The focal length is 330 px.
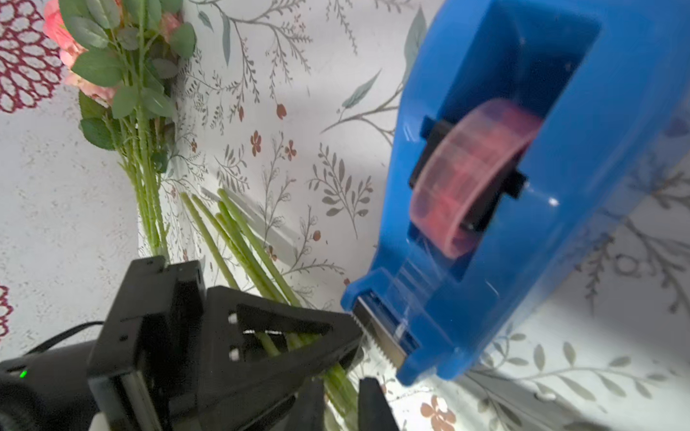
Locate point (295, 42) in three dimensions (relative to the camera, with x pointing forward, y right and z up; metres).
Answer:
(0.200, -0.031, 0.100)

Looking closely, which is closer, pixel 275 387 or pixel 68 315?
pixel 275 387

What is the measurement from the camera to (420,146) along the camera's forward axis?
0.09 meters

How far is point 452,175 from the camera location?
75 millimetres

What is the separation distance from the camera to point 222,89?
0.28m

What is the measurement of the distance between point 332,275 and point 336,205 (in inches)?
1.57

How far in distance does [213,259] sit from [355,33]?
0.804ft

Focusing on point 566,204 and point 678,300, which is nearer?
point 566,204

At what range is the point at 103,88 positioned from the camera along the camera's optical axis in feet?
0.99

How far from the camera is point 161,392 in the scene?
123 mm

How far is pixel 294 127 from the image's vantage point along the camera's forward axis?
20.8cm

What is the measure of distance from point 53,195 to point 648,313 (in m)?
0.71

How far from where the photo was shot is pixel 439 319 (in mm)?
106

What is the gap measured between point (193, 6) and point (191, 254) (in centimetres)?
23.7

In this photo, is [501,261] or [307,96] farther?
[307,96]

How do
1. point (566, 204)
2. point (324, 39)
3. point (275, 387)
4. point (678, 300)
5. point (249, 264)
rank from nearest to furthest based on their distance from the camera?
1. point (566, 204)
2. point (678, 300)
3. point (275, 387)
4. point (324, 39)
5. point (249, 264)

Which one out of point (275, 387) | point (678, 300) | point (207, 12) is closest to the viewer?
point (678, 300)

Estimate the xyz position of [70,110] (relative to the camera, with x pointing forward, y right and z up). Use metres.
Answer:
(0.516, -0.444, 0.158)

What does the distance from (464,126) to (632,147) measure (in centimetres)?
3.0

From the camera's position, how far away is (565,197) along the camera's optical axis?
0.07m

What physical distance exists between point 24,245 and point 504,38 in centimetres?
69.8

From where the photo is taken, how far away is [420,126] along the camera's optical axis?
0.09 m

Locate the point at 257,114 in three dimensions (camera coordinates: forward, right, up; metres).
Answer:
(0.239, -0.065, 0.070)
